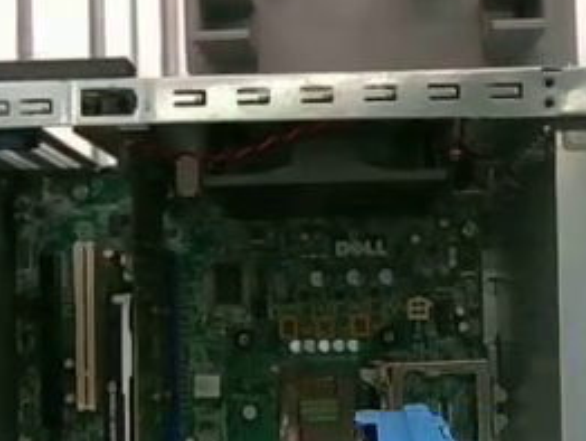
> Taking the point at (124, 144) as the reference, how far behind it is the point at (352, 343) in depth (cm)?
approximately 6.4 centimeters
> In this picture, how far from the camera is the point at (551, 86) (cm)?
approximately 31.0 centimeters
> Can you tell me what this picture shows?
It shows the inside of an open computer case, with a green Dell circuit board below a metal rail.
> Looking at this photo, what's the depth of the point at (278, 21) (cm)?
approximately 49.2 centimeters
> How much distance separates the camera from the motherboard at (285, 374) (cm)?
approximately 45.5 centimeters
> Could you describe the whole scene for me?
An open computer case is seen from above, with a silver slotted metal rail running across it. Below the rail is a dark green circuit board marked DELL, with slots on the left and a metal frame at the lower right. A bright blue object pokes in at the bottom edge, and thin red wires run just below the rail.
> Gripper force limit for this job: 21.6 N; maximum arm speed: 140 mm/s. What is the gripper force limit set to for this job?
The gripper force limit is 21.6 N.
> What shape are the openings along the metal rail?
Small rectangular slots
